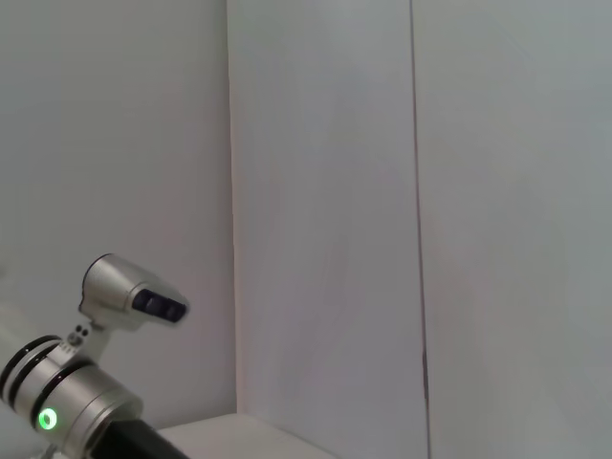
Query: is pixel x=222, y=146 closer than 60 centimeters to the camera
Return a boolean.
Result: False
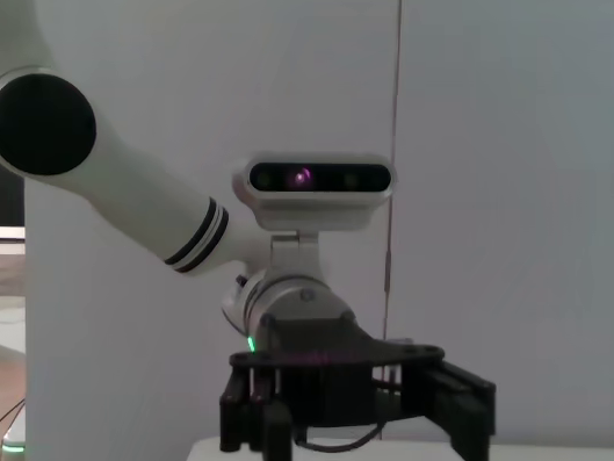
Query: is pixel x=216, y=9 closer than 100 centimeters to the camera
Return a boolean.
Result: True
